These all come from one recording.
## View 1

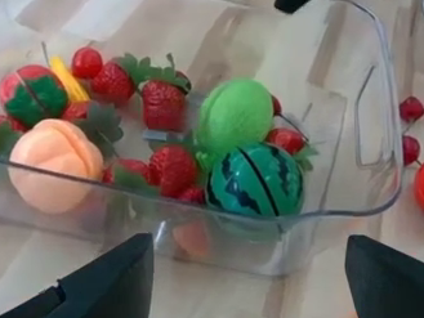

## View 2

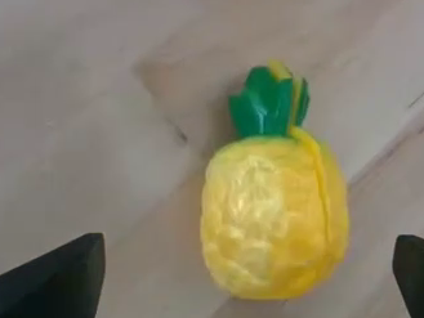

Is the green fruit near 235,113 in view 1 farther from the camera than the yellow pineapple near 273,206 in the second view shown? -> Yep
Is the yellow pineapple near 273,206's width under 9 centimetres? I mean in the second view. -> Yep
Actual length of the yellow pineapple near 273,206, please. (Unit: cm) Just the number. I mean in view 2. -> 7.9
